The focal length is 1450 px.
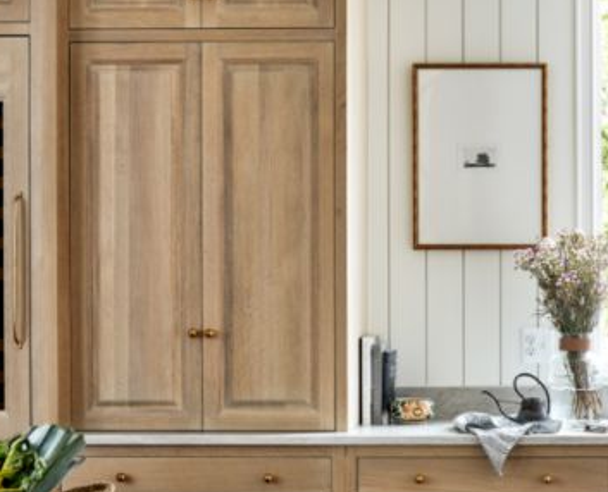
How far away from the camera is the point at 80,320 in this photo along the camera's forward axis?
4.03 metres

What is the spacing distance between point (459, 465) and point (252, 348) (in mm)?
644

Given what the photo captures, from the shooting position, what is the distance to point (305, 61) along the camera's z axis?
3.98 meters

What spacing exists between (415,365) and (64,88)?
1.31m

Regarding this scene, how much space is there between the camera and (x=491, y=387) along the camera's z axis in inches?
172

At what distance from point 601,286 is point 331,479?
37.5 inches

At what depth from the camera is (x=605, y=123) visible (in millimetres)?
4537

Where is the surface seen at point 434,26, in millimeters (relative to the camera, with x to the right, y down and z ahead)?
(396, -664, 4410)

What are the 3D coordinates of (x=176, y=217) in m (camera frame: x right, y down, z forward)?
(-0.34, -0.08, 4.00)

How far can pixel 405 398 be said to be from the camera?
435 cm

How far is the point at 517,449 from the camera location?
386cm

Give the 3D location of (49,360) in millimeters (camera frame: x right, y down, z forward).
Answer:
(-677, 307, 3934)

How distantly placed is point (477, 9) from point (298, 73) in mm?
728

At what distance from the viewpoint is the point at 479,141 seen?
438cm

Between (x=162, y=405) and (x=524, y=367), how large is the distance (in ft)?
3.61

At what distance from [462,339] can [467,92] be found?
0.75 m

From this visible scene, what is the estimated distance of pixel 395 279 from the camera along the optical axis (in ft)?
14.5

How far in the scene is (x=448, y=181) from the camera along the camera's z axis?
4389mm
